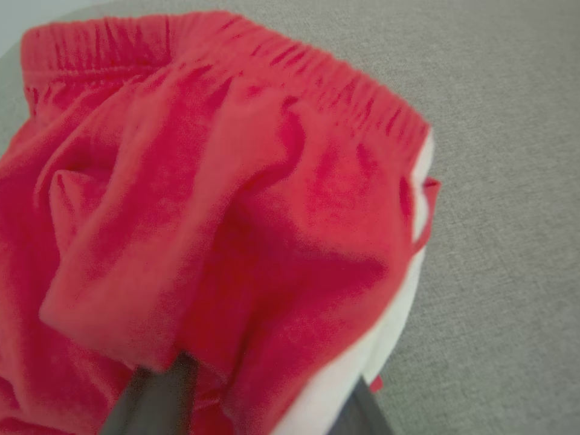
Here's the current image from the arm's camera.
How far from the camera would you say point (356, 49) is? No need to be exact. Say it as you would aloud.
sixteen centimetres

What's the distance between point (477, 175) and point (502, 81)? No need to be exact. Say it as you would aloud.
six centimetres

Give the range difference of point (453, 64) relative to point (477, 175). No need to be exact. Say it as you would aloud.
two centimetres

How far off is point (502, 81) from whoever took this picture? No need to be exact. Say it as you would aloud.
sixteen centimetres

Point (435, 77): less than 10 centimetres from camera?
no

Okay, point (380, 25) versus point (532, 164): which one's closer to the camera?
point (532, 164)

